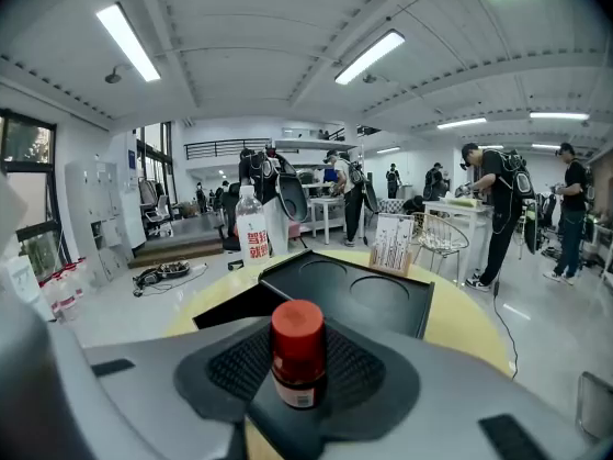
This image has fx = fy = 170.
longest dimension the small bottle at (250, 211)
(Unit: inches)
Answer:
Roughly 6.8 in.
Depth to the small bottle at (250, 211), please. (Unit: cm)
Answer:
Roughly 34.1 cm.
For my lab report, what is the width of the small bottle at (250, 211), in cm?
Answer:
Roughly 6.2 cm.
